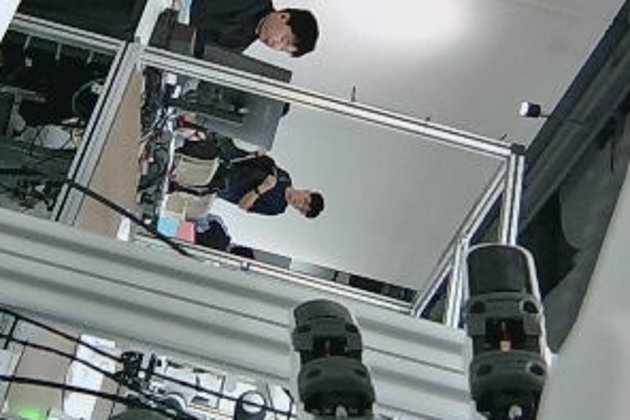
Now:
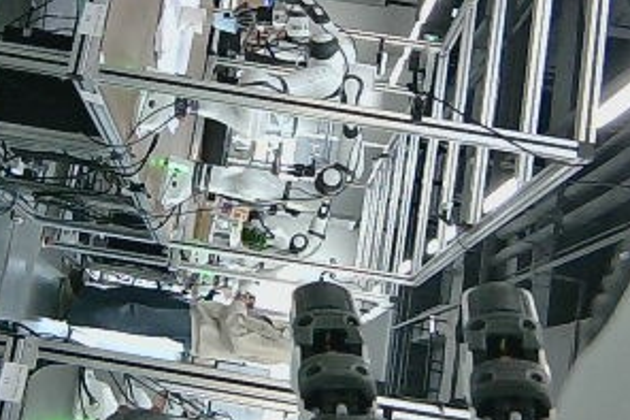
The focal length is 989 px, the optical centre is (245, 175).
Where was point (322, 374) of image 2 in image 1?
on the gripper
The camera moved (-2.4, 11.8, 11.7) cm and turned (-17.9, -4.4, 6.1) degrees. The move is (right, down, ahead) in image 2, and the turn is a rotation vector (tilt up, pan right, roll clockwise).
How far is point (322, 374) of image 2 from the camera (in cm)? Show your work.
Match in image 1: it moves with the camera, so can't triangulate
Estimated depth: about 23.8 cm
